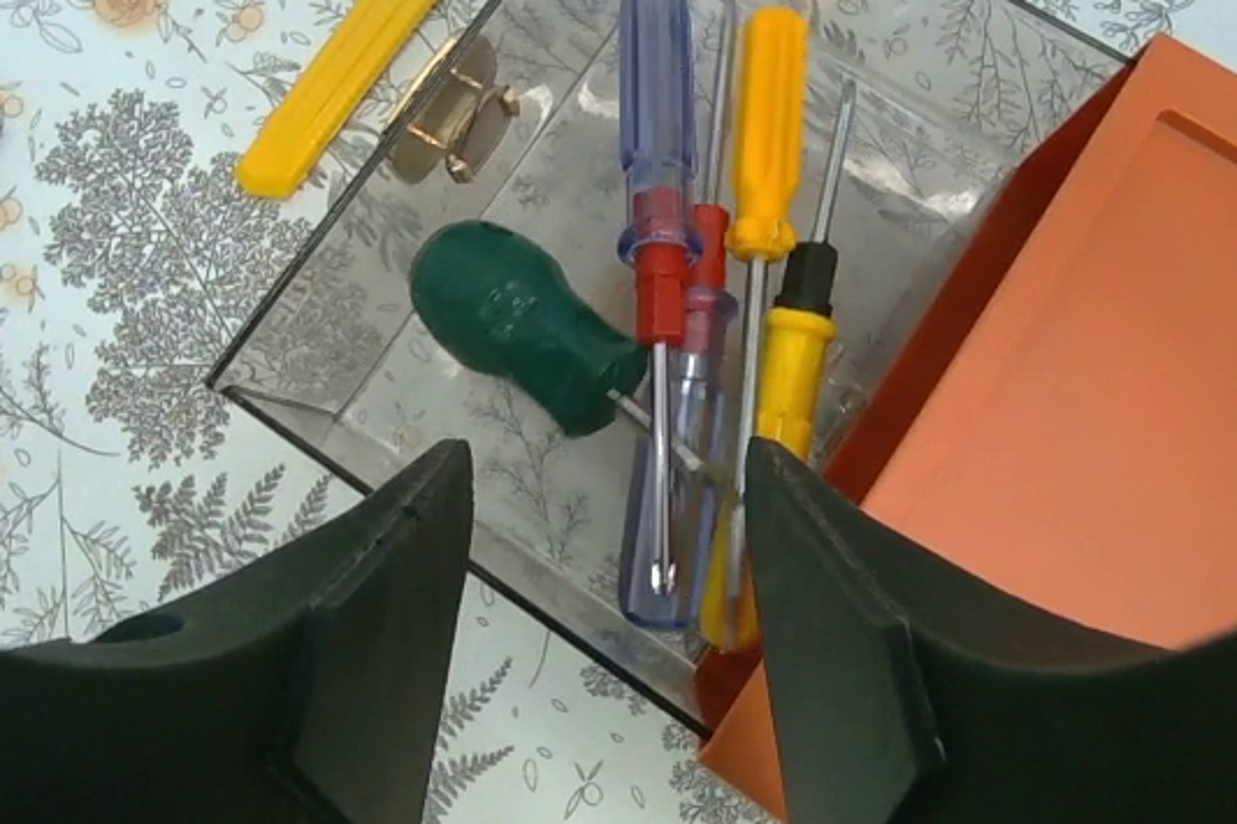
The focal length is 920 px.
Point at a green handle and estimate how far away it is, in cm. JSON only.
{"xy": [488, 293], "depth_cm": 22.3}
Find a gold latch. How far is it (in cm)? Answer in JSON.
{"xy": [463, 124], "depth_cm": 20.9}
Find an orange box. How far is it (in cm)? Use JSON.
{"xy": [1112, 421], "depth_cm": 16.4}
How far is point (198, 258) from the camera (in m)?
0.331
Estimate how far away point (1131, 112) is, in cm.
17.1
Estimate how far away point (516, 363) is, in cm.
22.4
